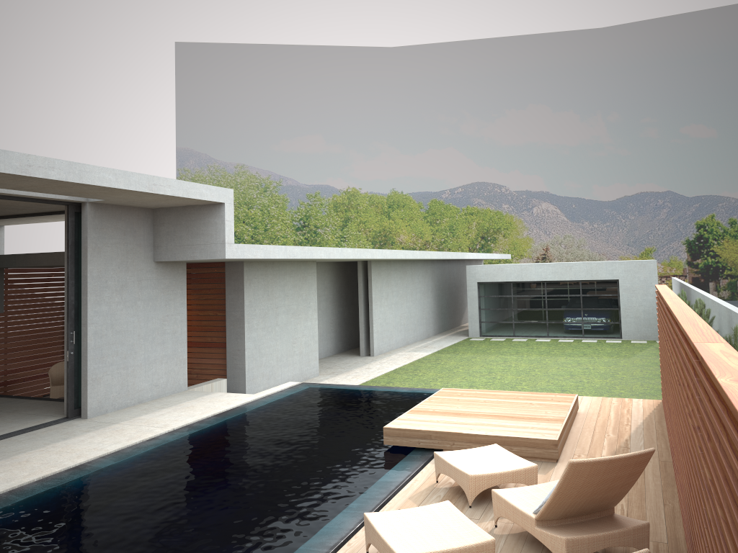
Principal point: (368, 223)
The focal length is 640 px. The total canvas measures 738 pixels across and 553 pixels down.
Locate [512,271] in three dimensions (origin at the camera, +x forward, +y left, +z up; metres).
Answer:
(24.17, -5.46, -1.85)

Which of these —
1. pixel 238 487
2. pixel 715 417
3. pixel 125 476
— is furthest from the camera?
pixel 125 476

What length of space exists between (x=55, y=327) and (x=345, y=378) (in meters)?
7.09

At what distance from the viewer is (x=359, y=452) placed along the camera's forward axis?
24.3ft

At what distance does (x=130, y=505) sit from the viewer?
19.5ft

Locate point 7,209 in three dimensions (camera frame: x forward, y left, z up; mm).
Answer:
(10564, 5995, 219)

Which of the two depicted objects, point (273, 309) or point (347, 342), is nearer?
point (273, 309)

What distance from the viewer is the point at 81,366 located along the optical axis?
9.74m

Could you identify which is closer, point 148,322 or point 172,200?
point 172,200

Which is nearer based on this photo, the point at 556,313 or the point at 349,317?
the point at 349,317

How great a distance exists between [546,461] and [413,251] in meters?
12.5

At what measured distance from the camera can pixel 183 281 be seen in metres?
11.7

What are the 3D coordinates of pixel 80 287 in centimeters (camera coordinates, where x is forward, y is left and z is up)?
(981, 444, -100)

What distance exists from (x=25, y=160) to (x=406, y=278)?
16.9 m

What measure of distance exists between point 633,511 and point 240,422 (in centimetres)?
550

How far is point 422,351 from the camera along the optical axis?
2064 centimetres

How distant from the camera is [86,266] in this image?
31.8 feet

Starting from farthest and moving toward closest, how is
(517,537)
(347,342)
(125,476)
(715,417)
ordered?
(347,342)
(125,476)
(517,537)
(715,417)

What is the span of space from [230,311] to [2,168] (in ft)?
23.8

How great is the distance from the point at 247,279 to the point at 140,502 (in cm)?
776

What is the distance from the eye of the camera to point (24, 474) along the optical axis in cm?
695

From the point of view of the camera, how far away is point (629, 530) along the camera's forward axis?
4423 millimetres

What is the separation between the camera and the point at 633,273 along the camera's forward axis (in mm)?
22517
